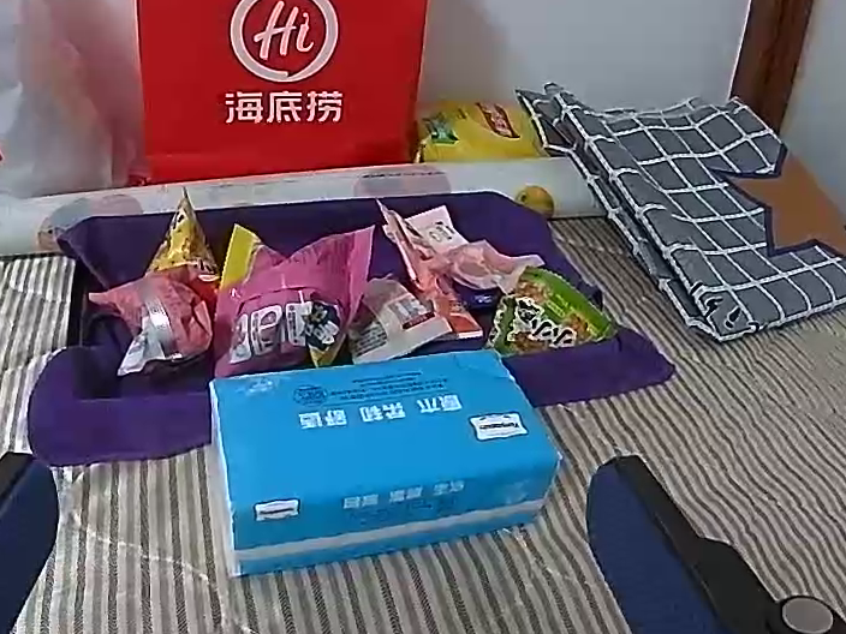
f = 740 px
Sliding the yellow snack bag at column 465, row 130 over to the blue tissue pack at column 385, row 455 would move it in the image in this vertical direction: down.
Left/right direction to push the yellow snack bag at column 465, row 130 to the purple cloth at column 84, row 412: left.
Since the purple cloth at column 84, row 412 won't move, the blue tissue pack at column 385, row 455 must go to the left in the image to meet it.
